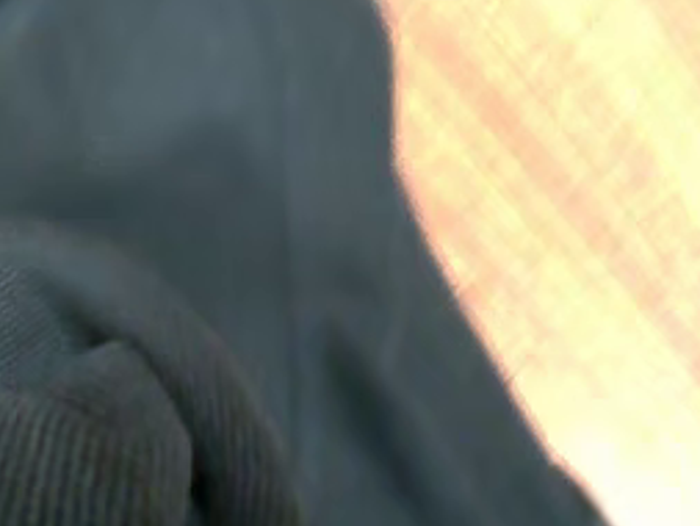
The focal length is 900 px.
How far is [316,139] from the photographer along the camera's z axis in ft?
0.919

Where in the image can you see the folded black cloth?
(34, 416)

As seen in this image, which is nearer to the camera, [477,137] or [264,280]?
[264,280]

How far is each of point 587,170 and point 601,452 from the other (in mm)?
106

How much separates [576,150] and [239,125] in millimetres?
141

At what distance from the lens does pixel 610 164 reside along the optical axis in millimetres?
353

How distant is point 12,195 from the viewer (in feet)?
0.708

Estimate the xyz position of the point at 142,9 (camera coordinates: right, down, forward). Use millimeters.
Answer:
(-58, -71, 248)

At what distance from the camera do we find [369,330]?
282 millimetres

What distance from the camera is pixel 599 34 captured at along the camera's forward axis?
0.353 meters

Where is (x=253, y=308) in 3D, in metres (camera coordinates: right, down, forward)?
(-0.029, 0.013, 0.261)

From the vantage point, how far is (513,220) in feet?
1.063

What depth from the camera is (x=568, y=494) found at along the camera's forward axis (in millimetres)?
326

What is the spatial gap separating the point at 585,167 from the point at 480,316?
77 millimetres

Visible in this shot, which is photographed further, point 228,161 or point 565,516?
point 565,516

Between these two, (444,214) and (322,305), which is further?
(444,214)

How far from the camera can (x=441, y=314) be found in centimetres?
30.0

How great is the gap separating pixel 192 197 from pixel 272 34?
0.194ft
